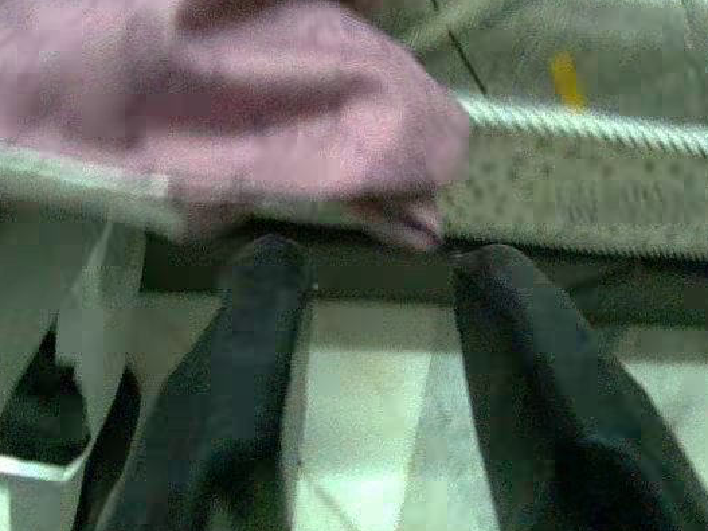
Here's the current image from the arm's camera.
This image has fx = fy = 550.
### How far away does pixel 269,362 sit from the point where this was shot in inches? Digits only.
2.5

### Tell me how far into the scene pixel 184,144 sits, measured from the camera. Report lengths in inches. Digits only.
4.1

### Pixel 437,371 or pixel 343,112, which one's closer?
pixel 343,112

### Report the depth value at pixel 253,362. Report lengths in inches. Digits only.
2.5

### Find out if pixel 431,364 is farther than 36 in from the camera
Answer yes or no.
No.

